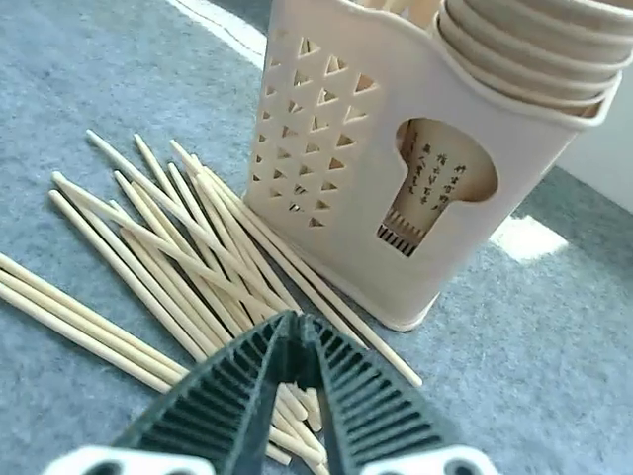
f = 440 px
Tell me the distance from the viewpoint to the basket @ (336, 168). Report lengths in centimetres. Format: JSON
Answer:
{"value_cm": 23.0}
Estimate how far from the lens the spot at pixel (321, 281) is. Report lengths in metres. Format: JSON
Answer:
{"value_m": 0.274}
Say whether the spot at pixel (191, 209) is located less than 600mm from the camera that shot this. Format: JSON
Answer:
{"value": true}
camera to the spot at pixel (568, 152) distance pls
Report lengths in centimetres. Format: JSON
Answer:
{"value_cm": 44.8}
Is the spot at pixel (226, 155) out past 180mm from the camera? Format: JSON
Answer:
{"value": true}
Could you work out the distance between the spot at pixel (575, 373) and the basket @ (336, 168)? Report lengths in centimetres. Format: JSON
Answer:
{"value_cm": 21.2}
